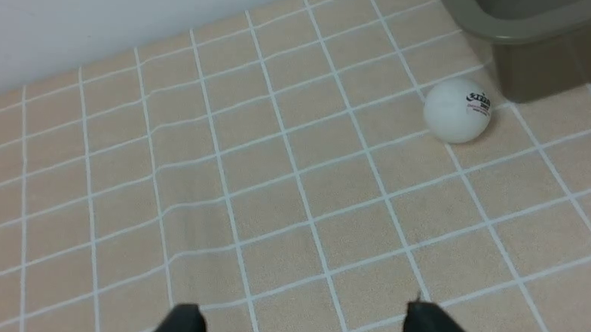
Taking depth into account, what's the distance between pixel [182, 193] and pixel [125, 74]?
Approximately 13.9 centimetres.

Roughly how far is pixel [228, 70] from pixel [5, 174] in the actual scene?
Approximately 17.9 centimetres.

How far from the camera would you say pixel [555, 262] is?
Approximately 36.1 centimetres.

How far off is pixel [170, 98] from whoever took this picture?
Approximately 50.6 centimetres.

